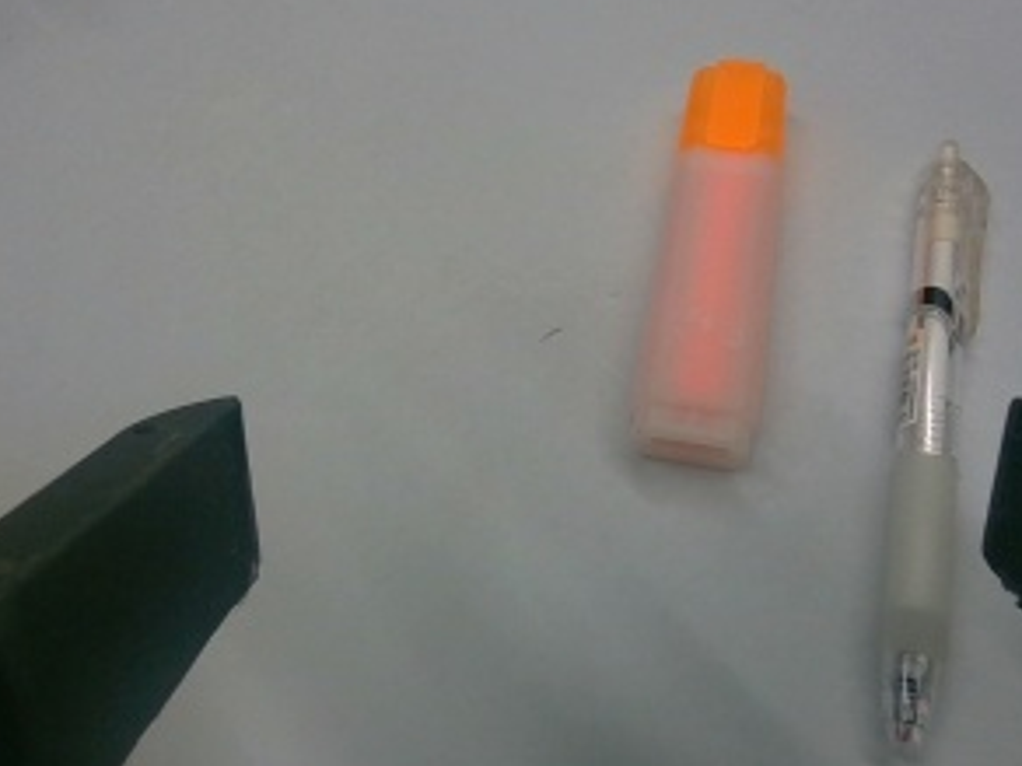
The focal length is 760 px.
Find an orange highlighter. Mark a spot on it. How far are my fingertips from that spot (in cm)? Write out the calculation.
Where the fingertips would meet: pixel (611, 420), depth ≈ 11.2 cm
Orange highlighter: pixel (715, 285), depth ≈ 16.4 cm
Ahead = object depth - fingertip depth = 16.4 - 11.2 = 5.2 cm
Right of the fingertips ≈ 2.6 cm
Down from the fingertips ≈ -2.6 cm
Total distance = √(ahead² + right² + down²) = √(5.2² + 2.6² + (-2.6)²) = 6.4 cm
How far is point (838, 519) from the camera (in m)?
0.150
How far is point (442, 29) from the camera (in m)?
0.249
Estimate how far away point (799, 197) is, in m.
0.197
